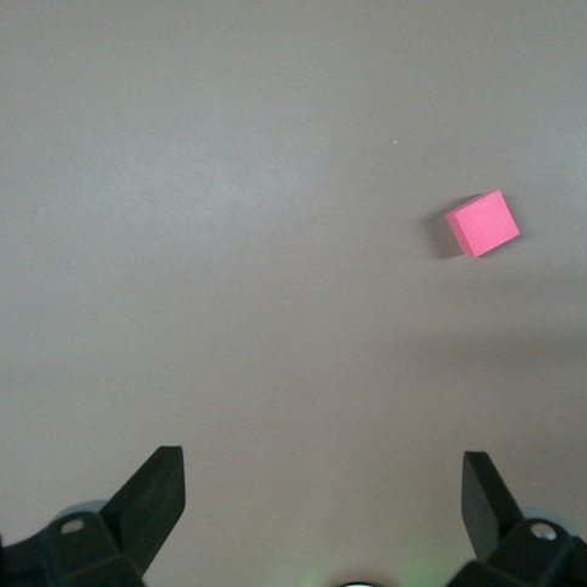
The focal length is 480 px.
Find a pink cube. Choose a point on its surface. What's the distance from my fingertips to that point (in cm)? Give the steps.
Where the fingertips would meet: at (323, 477), depth ≈ 16.4 cm
Pink cube: at (481, 223), depth ≈ 56.0 cm
Forward = object depth - fingertip depth = 56.0 - 16.4 = 39.6 cm
Right of the fingertips ≈ 16.1 cm
Down from the fingertips ≈ -15.2 cm
Total distance = √(forward² + right² + down²) = √(39.6² + 16.1² + (-15.2)²) = 45.4 cm
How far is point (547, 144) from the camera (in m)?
0.598
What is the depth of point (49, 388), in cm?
65.7
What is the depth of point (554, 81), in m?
0.585
